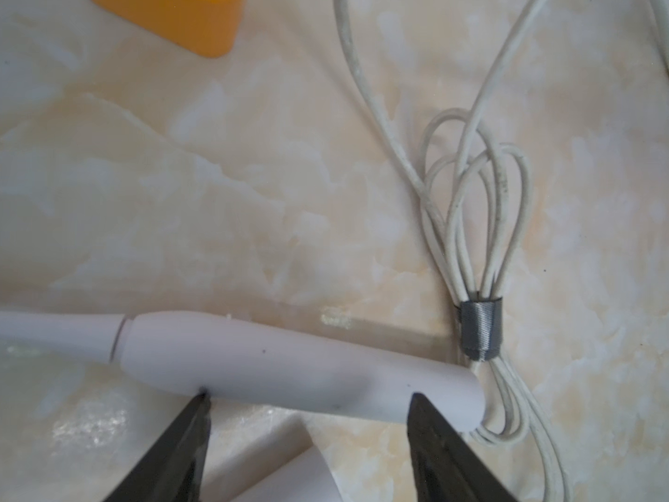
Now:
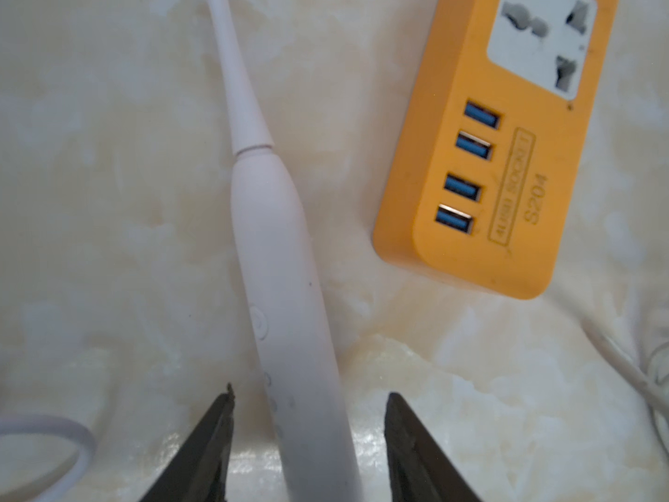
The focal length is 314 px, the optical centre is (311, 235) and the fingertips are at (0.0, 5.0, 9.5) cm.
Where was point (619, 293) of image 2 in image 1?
[392, 96]
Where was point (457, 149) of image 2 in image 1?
out of view
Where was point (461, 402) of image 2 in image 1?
[206, 187]
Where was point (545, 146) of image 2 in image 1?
out of view
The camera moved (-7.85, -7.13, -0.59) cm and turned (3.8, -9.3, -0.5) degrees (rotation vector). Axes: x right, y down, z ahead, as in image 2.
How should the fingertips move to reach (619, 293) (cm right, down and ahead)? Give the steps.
Same point in image 1: (392, 96)
Lens distortion: small
Without the rotation = (392, 96) rotated by (-3.8, 9.3, 0.5) degrees = (447, 114)
Parallax in y = 114 − 293 = -179 px
Pixels from centre = 114 − 235 = -121 px
Depth = (focal length × move down − pixels from centre × move ahead) ÷ parallax = (314 × (-7.13) − (-121) × (-0.59)) ÷ (-179) = (-2238.82 − 71.39) ÷ (-179) = -2310.21 ÷ (-179) = 12.9 cm
Right of the camera ≈ 12.7 cm
Down from the camera ≈ 2.2 cm
From the fingertips = (right, down, depth) − fingertips = (12.7, 2.2, 12.9) − (0.0, 5.0, 9.5) = (12.7, -2.8, 3.4) cm
Would closing now pinch that exact spot? no
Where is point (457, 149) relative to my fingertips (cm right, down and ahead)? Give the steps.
Same point in image 1: out of view, so can't triangulate
Estimated depth ≈ 8.9 cm
Right of the camera ≈ 4.2 cm
Down from the camera ≈ -2.3 cm
From the fingertips = (right, down, depth) − fingertips = (4.2, -2.3, 8.9) − (0.0, 5.0, 9.5) = (4.2, -7.3, -0.6) cm
Would closing now pinch that exact spot? no
